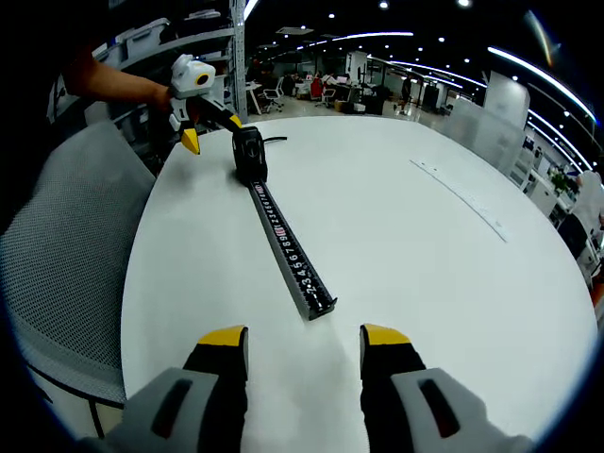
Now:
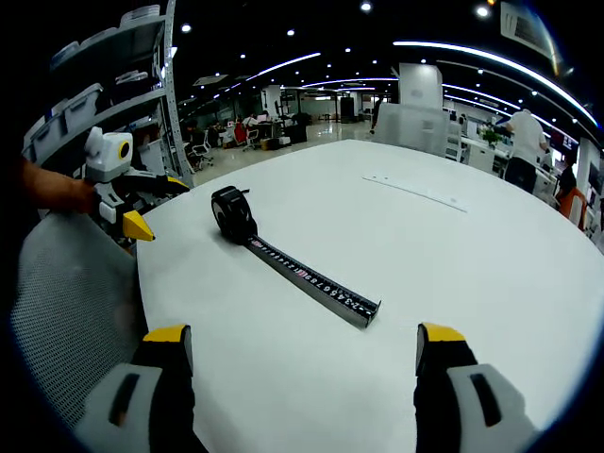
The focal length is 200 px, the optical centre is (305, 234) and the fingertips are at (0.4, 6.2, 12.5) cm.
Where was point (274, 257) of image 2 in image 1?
[266, 206]
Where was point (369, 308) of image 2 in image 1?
[323, 300]
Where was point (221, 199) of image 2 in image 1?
[239, 137]
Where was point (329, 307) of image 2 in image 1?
[286, 279]
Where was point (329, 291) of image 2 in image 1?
[294, 261]
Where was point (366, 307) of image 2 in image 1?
[320, 297]
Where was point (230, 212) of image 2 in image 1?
[242, 152]
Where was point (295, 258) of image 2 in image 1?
[284, 214]
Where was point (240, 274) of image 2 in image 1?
[228, 212]
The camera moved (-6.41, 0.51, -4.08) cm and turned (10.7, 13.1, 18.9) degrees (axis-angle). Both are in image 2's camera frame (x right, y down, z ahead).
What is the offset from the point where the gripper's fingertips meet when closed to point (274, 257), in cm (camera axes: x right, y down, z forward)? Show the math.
Same point in image 1: (266, 206)
Lens distortion: small
Without the rotation = (266, 206) rotated by (-10.7, -13.1, -18.9) degrees = (215, 265)
Shift in x = 215 - 274 = -59 px
Pixels from centre = 215 - 305 = -90 px
Depth = (focal length · move right - pixels from centre · move ahead) / shift = (200 · (-6.41) - (-90) · (-4.08)) / (-59) = (-1282 - 367.2) / (-59) = -1649.2 / (-59) = 28.0 cm
Right of the camera = (x - centre x) · depth / focal length = (274 - 305) · 28.0 / 200 = -4.3 cm
Down from the camera = (y - centre y) · depth / focal length = (257 - 234) · 28.0 / 200 = 3.2 cm
From the fingertips = (right, down, depth) - fingertips = (-4.3, 3.2, 28.0) - (0.4, 6.2, 12.5) = (-4.7, -3.0, 15.5) cm
Between the fingers? no
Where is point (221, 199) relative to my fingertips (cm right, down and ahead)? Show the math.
Same point in image 1: (239, 137)
Lens distortion: too large to triangulate
Depth ≈ 29.4 cm
Right of the camera ≈ -13.3 cm
Down from the camera ≈ -5.5 cm
From the fingertips = (right, down, depth) - fingertips = (-13.3, -5.5, 29.4) - (0.4, 6.2, 12.5) = (-13.7, -11.7, 16.9) cm
Between the fingers? no
